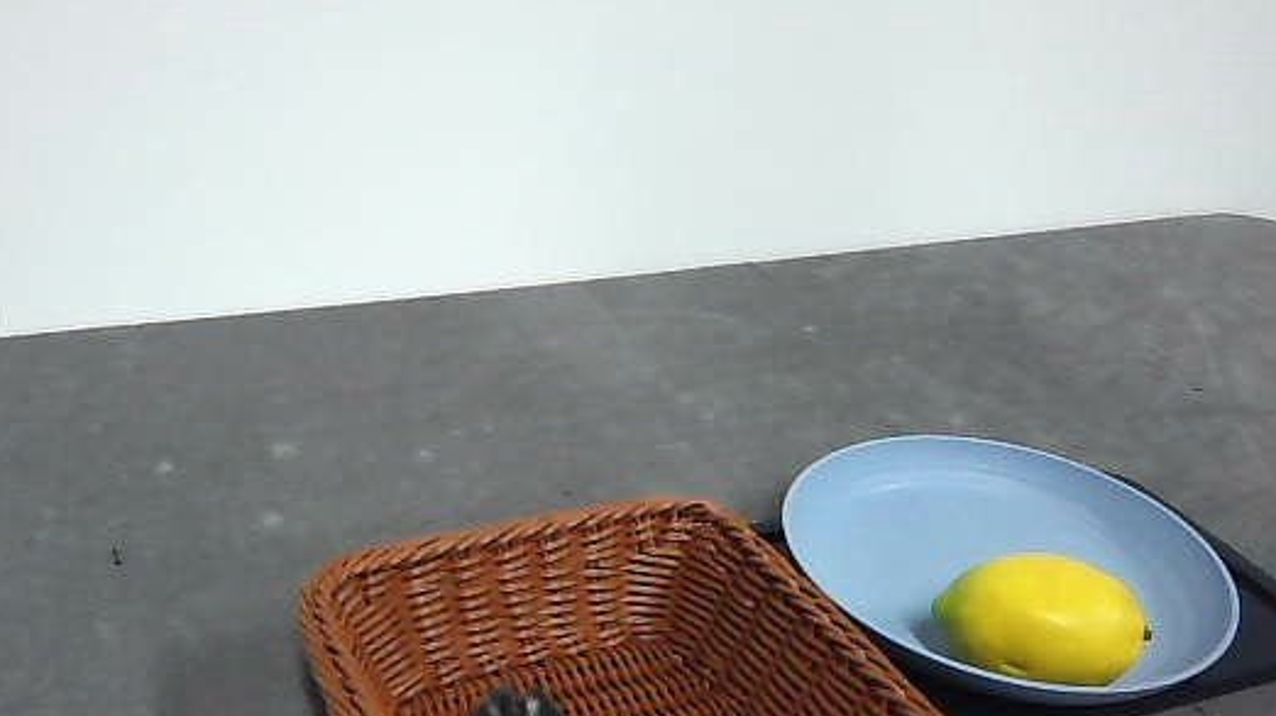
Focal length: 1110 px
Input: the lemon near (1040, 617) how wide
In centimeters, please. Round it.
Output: 6 centimetres.
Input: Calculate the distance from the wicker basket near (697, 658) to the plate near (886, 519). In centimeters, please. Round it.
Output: 17 centimetres.
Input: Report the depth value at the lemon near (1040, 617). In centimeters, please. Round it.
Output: 45 centimetres.
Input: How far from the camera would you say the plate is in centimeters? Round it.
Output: 59 centimetres.
